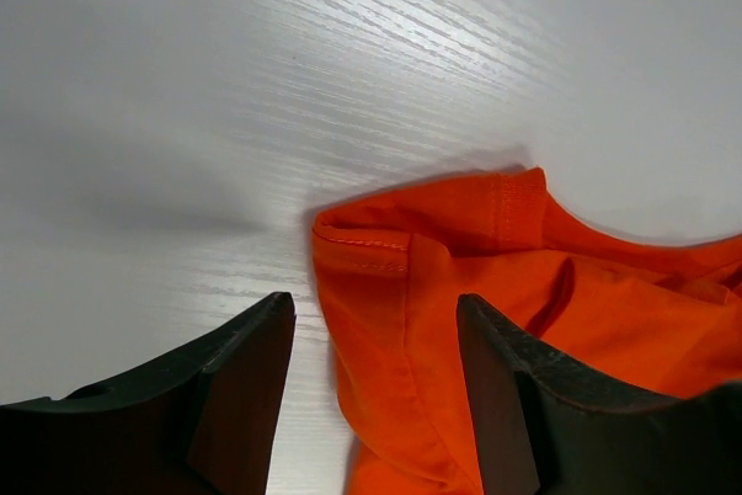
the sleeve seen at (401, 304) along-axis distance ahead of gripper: 9 mm
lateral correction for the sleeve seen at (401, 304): Right by 9 mm
